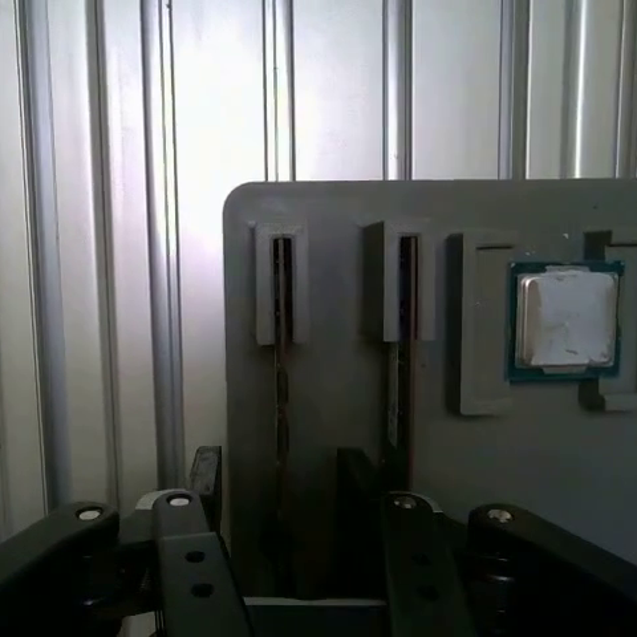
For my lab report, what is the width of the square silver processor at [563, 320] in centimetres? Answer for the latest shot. 3.2
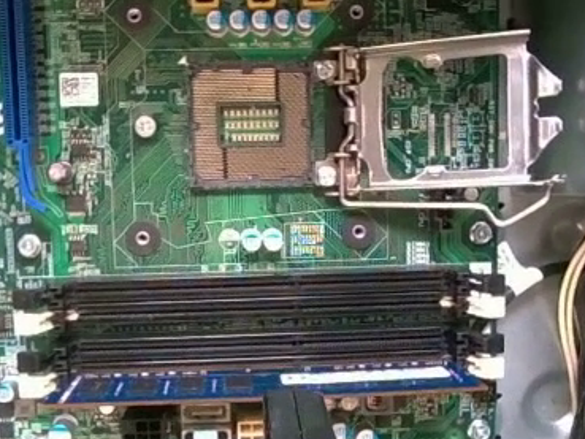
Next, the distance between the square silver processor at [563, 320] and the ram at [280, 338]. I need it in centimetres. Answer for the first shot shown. 8.8
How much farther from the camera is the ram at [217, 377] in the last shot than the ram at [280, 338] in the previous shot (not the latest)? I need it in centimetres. 5.4
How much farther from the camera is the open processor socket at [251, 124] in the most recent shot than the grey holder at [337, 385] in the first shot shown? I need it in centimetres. 4.4
